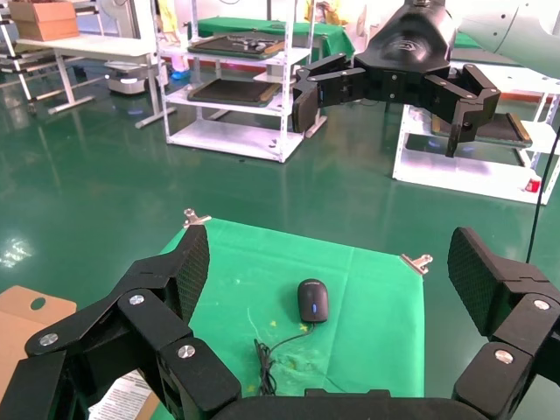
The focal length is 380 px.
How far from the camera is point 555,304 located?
3.90 inches

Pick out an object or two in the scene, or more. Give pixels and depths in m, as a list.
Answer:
- mouse [312,301]: 0.724 m

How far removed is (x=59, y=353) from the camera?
91 millimetres

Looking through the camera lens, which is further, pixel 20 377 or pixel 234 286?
pixel 234 286

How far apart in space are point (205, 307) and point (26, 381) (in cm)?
69.5

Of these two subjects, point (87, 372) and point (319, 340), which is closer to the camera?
point (87, 372)

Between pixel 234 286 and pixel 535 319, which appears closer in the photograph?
pixel 535 319

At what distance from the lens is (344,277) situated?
0.83 m

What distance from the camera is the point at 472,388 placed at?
0.07 metres

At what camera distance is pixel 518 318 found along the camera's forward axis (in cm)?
9.4

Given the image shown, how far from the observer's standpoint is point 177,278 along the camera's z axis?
0.12 m

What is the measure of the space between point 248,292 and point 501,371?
0.73 meters

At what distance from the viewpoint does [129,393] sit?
609mm

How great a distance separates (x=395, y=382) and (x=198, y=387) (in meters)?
0.63

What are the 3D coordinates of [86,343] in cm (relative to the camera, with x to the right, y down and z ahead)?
(-4.8, 3.4, 9.8)

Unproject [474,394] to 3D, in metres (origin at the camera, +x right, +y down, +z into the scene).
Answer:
(0.039, 0.037, 0.072)

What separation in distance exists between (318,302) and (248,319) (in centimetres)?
13.9

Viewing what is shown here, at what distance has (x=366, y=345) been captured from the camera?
0.68 m
